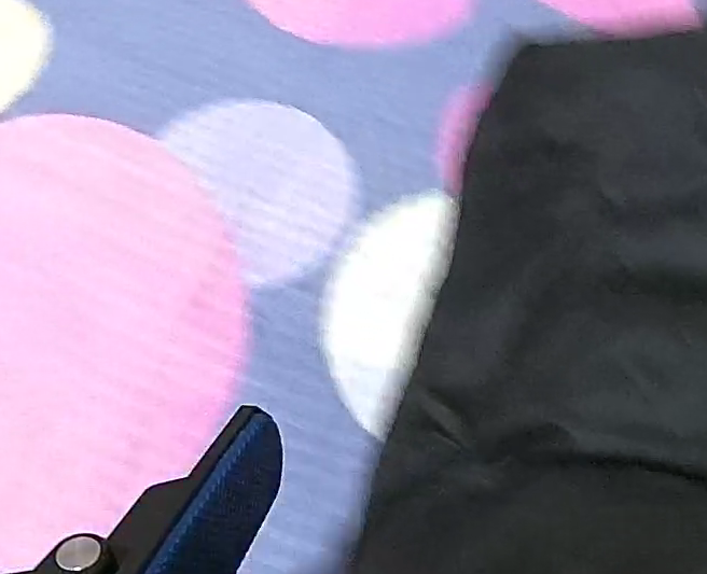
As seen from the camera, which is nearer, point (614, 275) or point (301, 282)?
point (614, 275)

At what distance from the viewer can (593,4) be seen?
1.169 feet

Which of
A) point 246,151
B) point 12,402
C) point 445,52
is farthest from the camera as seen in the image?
point 445,52

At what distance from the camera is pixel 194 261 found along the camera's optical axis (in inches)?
9.20

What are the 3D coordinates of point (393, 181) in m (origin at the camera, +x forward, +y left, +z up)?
(0.265, -0.016, 0.042)

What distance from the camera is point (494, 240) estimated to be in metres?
0.172

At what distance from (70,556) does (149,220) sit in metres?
0.177

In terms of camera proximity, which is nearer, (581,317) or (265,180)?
(581,317)

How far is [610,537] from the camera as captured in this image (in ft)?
0.372

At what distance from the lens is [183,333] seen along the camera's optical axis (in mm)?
218

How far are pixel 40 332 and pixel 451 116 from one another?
0.636 feet

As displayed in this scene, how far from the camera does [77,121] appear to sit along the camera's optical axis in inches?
10.10

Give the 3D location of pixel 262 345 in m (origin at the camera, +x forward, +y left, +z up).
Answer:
(0.221, 0.031, -0.019)

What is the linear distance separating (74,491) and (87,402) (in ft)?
0.096

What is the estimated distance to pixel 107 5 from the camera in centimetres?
29.8

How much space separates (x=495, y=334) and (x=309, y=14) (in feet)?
0.736

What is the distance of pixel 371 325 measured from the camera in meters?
0.230

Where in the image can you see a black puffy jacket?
(637, 242)
